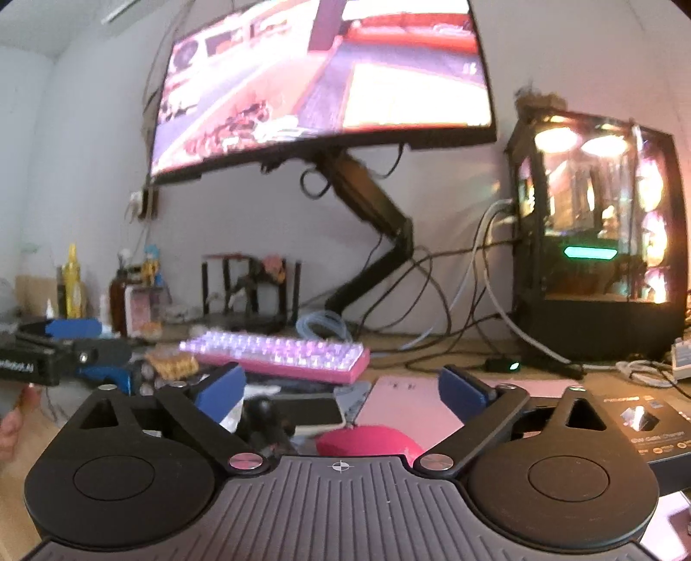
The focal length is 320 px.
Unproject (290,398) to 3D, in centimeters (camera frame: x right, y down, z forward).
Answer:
(-5.9, 12.4, 35.5)

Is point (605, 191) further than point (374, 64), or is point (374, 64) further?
point (605, 191)

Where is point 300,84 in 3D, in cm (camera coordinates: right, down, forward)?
(-6.3, -30.7, 41.0)

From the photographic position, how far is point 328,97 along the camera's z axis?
15.68 inches

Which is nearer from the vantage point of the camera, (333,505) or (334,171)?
(333,505)

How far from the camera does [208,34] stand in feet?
1.52

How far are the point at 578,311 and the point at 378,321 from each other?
0.44 metres

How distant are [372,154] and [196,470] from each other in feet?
2.51

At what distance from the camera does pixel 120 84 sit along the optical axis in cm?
97.1

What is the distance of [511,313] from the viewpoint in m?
0.59

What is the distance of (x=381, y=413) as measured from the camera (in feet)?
1.11

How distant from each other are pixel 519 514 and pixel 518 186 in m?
0.66

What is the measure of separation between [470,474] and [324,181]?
0.78 metres

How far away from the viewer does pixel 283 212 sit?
0.80 metres

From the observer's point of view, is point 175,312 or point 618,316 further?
point 175,312

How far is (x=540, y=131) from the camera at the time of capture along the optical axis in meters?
0.44

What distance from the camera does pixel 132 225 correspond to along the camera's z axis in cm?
96.7
